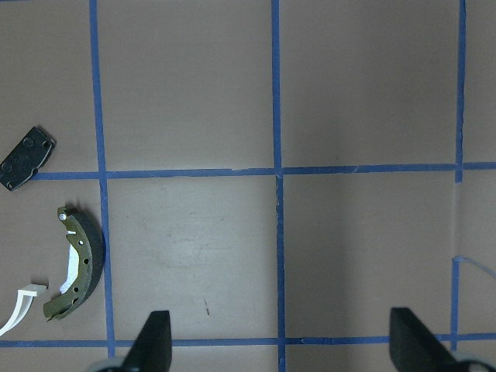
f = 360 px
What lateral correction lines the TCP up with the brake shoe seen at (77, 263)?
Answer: Estimate: 9.8 in to the left.
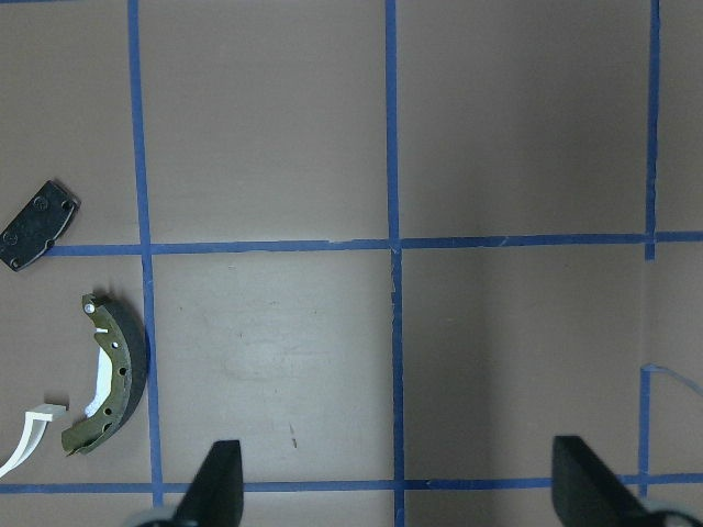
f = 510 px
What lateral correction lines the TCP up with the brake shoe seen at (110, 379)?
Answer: Estimate: 9.7 in to the left.
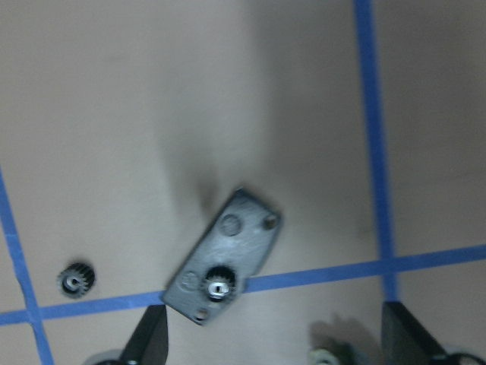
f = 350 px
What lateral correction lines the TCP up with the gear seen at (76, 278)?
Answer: Estimate: 5.3 in to the left.
